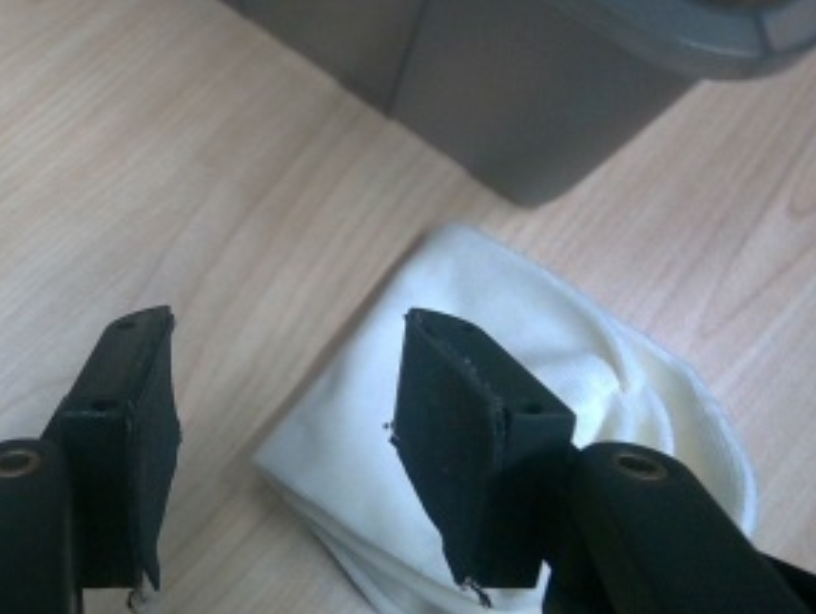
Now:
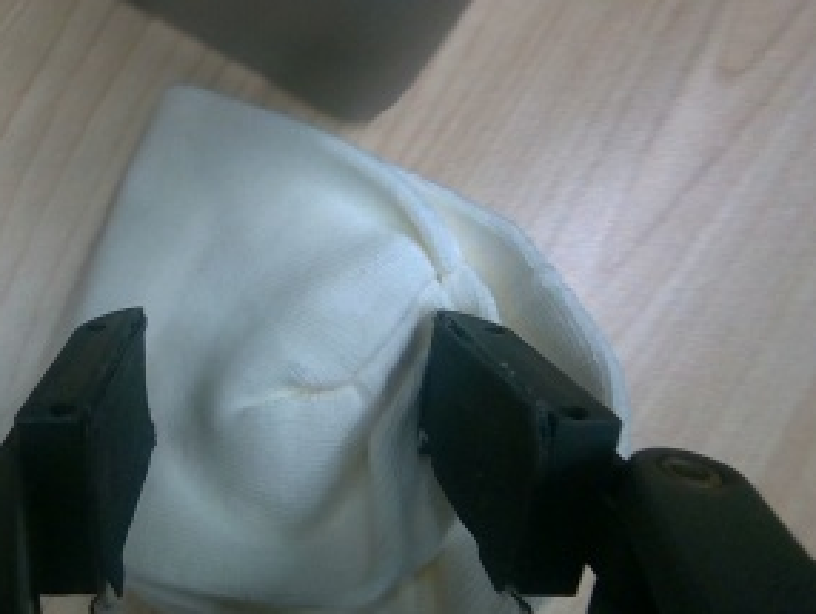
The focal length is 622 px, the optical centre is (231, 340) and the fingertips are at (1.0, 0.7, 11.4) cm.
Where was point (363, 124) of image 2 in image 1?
[531, 210]
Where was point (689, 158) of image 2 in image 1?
[766, 265]
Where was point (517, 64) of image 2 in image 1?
[643, 185]
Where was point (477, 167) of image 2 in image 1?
[611, 249]
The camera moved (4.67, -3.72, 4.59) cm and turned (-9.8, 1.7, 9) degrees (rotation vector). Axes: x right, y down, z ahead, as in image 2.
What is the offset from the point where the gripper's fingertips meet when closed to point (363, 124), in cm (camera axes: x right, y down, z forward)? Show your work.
Same point in image 1: (531, 210)
Lens distortion: small
Without the rotation = (531, 210) rotated by (9.8, -1.7, -9) degrees = (492, 50)
Shift in x = 492 - 363 = 129 px
Pixels from centre = 492 - 231 = 261 px
Depth = (focal length * move right - pixels from centre * move ahead) / shift = (622 * 4.67 - 261 * 4.59) / 129 = (2904.74 - 1197.99) / 129 = 1706.75 / 129 = 13.2 cm
Right of the camera = (x - centre x) * depth / focal length = (363 - 231) * 13.2 / 622 = 2.8 cm
Down from the camera = (y - centre y) * depth / focal length = (124 - 340) * 13.2 / 622 = -4.6 cm
Offset = (right, down, depth) - fingertips = (2.8, -4.6, 13.2) - (1.0, 0.7, 11.4) = (1.8, -5.3, 1.8) cm
Would closing now pinch that exact spot? no
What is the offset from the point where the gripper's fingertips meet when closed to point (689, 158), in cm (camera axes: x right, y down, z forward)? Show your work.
Same point in image 1: (766, 265)
Lens distortion: small
Without the rotation = (766, 265) rotated by (9.8, -1.7, -9) degrees = (732, 73)
Shift in y = 73 - 158 = -85 px
Pixels from centre = 73 - 340 = -267 px
Depth = (focal length * move down - pixels from centre * move ahead) / shift = (622 * (-3.72) - (-267) * 4.59) / (-85) = (-2313.84 - (-1225.53)) / (-85) = -1088.31 / (-85) = 12.8 cm
Right of the camera ~ 9.6 cm
Down from the camera ~ -3.8 cm
Offset = (right, down, depth) - fingertips = (9.6, -3.8, 12.8) - (1.0, 0.7, 11.4) = (8.6, -4.5, 1.4) cm
Would closing now pinch that exact spot? no
